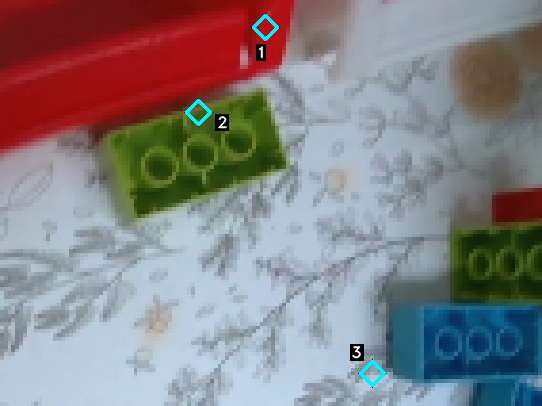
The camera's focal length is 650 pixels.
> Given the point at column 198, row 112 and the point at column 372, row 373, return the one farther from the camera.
point at column 372, row 373
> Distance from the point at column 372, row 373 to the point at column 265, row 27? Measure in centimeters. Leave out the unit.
15.0
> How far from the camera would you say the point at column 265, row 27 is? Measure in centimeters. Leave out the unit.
22.6
